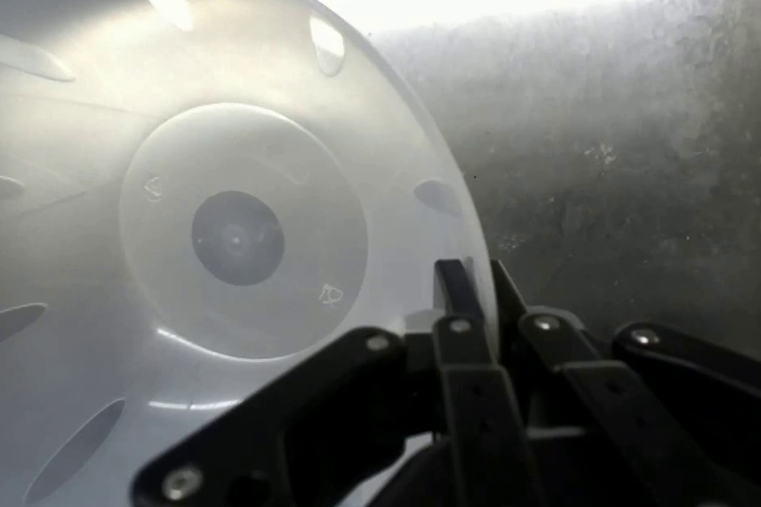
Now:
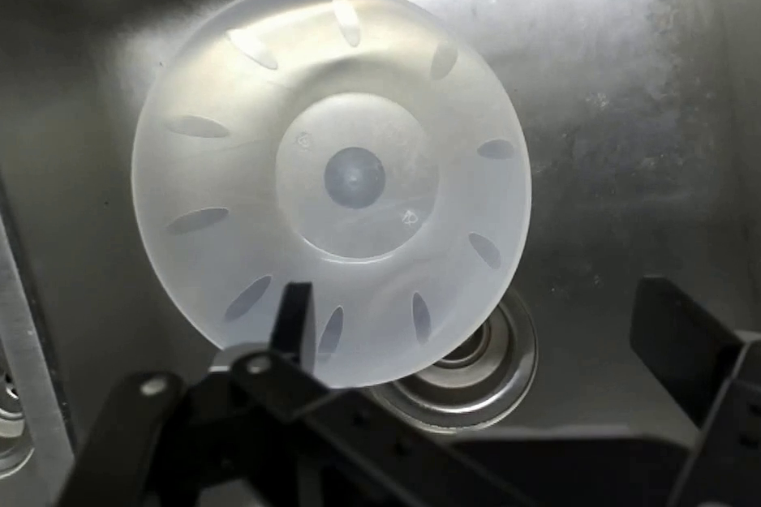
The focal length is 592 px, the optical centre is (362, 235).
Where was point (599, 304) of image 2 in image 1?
hidden
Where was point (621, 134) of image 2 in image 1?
[633, 204]
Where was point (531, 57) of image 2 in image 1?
[511, 88]
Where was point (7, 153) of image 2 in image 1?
out of view
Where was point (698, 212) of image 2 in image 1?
[739, 324]
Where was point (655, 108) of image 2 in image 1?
[683, 171]
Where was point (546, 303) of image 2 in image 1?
hidden
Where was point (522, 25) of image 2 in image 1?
[500, 43]
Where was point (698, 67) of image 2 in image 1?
[749, 117]
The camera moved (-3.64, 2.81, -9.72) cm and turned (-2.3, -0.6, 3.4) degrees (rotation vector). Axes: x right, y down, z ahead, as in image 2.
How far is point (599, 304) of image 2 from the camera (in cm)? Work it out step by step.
In image 1: hidden, so can't triangulate
Estimated depth ~ 34.1 cm
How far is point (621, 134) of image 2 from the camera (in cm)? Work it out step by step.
In image 1: (633, 204)
Lens distortion: small
Without the rotation = (633, 204) rotated by (2.3, 0.6, -3.4) degrees = (638, 164)
Shift in y = 164 - 134 = 30 px
Pixels from centre = 164 - 235 = -71 px
Depth = (focal length * move down - pixels from centre * move ahead) / shift = (592 * 2.81 - (-71) * (-9.72)) / 30 = (1663.52 - 690.12) / 30 = 973.4 / 30 = 32.4 cm
